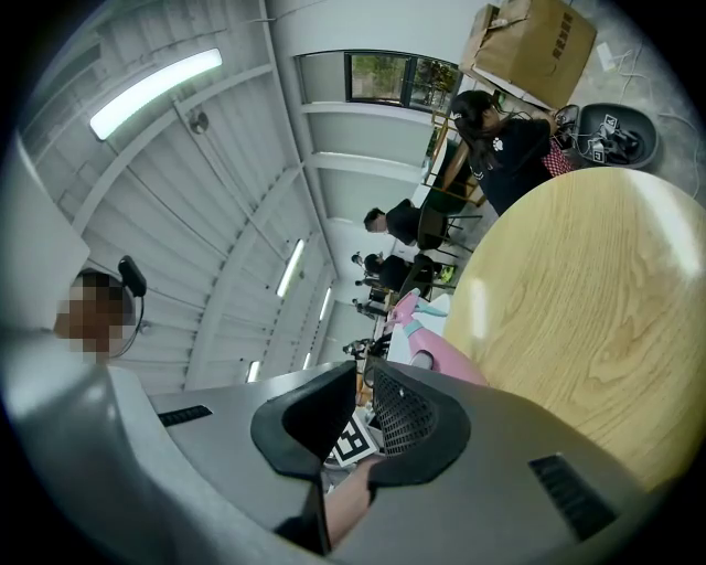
> depth of the bottle
In m, please. No need to be exact. If something is missing from the image, reply n/a.
0.2 meters.
> Could you estimate how far the point at (x=317, y=152) is from the camera in m? No need to be exact.
2.4 meters.
> How far away does the point at (x=279, y=320) sit from the point where this was shot in m? No need to be exact.
3.3 meters.
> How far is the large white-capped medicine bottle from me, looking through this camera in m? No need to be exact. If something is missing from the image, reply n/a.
n/a
